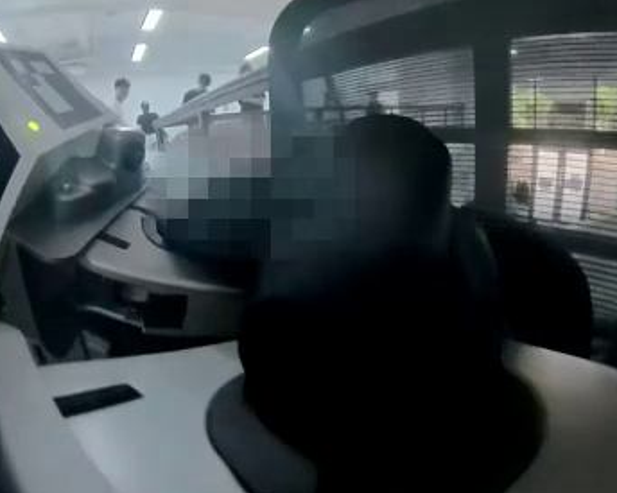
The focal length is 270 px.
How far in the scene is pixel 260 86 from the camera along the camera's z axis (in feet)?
2.913

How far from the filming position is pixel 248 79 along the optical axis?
91.1 centimetres

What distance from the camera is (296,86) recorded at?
1.231ft

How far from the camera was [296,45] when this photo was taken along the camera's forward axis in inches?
13.59

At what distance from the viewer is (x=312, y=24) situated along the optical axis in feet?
1.028
